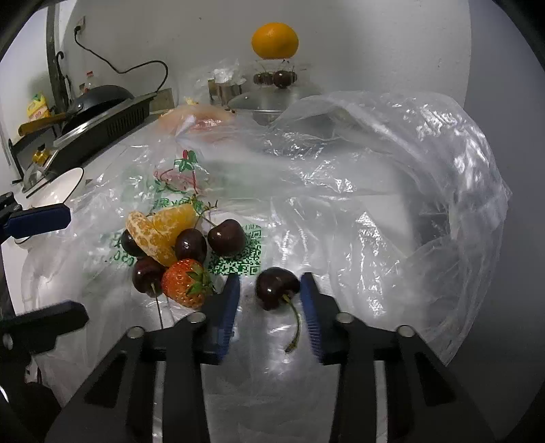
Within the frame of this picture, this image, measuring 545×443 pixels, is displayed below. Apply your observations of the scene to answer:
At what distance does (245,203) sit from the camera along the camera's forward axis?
0.611 ft

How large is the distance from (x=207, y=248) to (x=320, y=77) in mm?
520

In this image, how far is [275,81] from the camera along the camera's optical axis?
0.253m

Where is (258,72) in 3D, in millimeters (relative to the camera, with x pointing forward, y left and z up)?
(368, 25, 327)

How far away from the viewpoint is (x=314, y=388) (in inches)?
3.54

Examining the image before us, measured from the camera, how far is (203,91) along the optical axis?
1.451ft

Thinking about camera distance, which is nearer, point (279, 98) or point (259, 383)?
point (259, 383)

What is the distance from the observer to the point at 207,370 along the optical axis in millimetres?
101

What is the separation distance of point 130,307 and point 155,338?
0.093 m

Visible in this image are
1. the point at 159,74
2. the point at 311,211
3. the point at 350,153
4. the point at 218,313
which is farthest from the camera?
the point at 159,74

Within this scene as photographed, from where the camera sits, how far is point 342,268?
0.394ft

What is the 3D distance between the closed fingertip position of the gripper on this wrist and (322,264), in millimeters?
34

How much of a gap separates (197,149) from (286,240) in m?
0.119

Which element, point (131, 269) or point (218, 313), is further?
point (131, 269)

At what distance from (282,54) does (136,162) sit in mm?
341

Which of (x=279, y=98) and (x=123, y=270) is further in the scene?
(x=279, y=98)

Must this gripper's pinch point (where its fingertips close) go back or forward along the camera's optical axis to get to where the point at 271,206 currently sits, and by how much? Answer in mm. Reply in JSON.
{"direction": "forward", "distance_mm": 40}

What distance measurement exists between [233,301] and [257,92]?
326 millimetres

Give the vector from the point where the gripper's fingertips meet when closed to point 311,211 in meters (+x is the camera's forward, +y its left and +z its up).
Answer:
(0.015, -0.028, 0.045)

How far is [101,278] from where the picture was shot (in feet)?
0.473

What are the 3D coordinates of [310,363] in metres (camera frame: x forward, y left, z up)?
(0.101, -0.023, -0.082)

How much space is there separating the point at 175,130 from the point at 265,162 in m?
0.116

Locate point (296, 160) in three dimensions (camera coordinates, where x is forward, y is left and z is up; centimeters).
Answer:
(13.6, -1.8, 4.2)

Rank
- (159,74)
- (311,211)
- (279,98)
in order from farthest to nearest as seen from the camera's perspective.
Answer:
1. (159,74)
2. (279,98)
3. (311,211)

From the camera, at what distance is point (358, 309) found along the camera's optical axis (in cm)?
10.2

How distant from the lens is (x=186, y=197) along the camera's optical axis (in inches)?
7.93

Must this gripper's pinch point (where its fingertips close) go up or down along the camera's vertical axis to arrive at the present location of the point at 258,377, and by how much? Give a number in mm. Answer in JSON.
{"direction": "down", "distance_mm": 53}
